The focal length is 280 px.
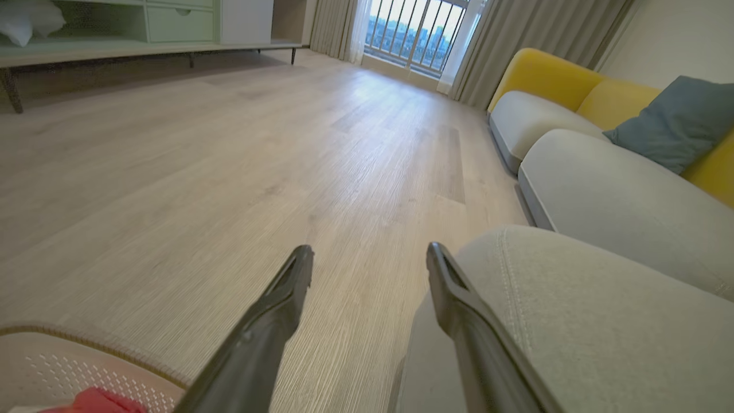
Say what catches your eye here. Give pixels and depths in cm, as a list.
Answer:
- blue-grey cushion (676, 120): 112.0 cm

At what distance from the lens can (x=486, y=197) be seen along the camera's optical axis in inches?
49.47

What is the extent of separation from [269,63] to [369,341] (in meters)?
2.291

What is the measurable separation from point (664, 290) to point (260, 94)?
67.44 inches

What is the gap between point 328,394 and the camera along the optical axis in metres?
0.461

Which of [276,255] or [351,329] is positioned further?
[276,255]

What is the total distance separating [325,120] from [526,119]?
109.7cm

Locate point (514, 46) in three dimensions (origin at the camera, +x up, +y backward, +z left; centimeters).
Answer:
(171.0, -298.1, -156.7)

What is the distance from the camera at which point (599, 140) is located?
3.888 ft

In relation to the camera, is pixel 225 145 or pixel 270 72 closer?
pixel 225 145

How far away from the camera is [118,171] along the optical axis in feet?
2.496

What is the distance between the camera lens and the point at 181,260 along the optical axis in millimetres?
591

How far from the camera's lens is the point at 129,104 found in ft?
3.565

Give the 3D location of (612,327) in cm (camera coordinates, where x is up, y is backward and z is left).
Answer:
(-9.7, -22.6, -19.9)

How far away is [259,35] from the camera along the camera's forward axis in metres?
1.734

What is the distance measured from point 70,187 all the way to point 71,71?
0.956m

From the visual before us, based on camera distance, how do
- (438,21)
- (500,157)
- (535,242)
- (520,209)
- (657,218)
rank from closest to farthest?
(535,242), (657,218), (520,209), (500,157), (438,21)

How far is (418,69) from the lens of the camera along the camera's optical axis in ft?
11.157
